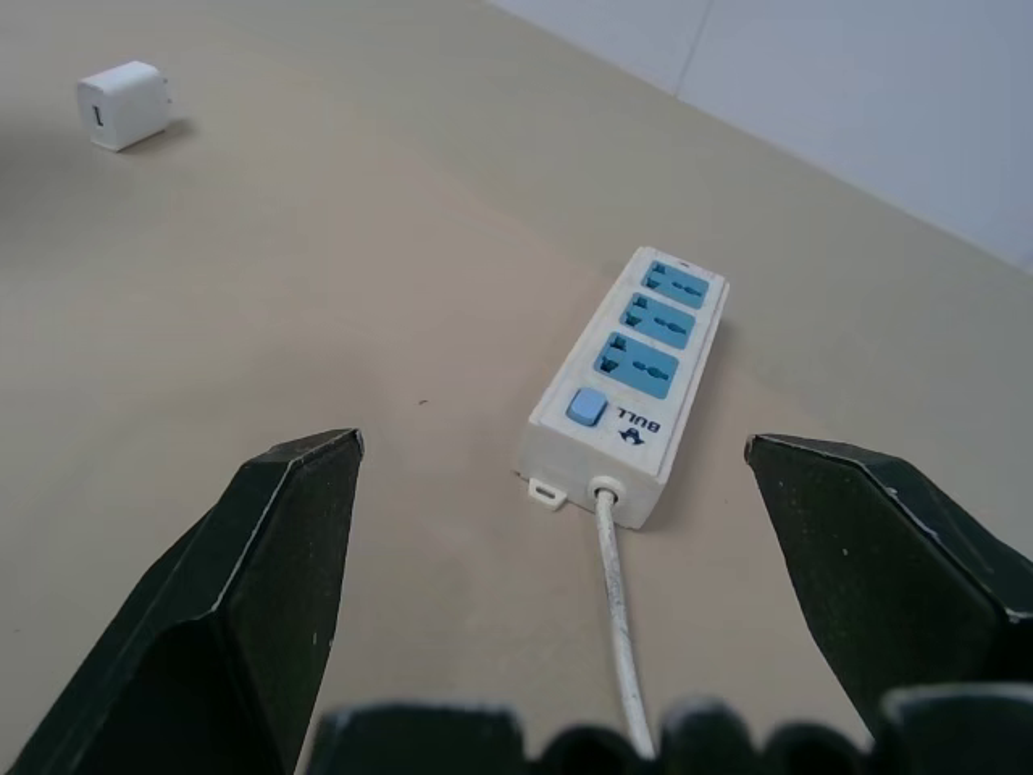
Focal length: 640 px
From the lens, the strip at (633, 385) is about 264 millimeters away.
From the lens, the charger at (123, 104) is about 348 millimeters away.
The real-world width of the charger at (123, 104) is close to 48 millimeters.
